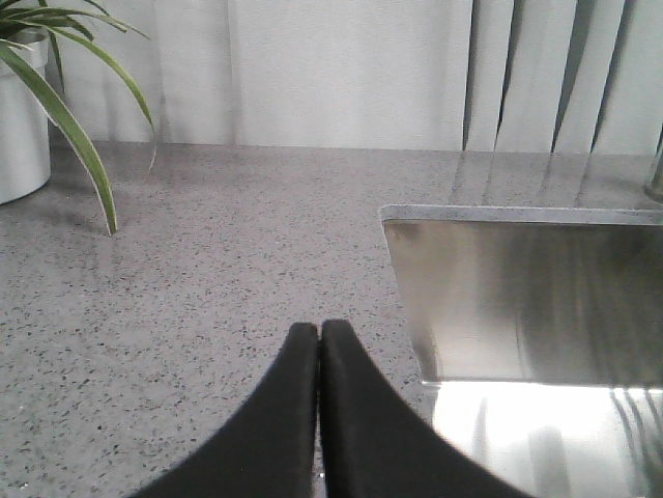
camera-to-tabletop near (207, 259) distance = 398 mm
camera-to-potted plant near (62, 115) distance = 383 mm
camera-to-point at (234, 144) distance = 641 mm
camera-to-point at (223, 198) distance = 495 mm
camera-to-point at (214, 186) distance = 524 mm
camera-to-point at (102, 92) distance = 622 mm
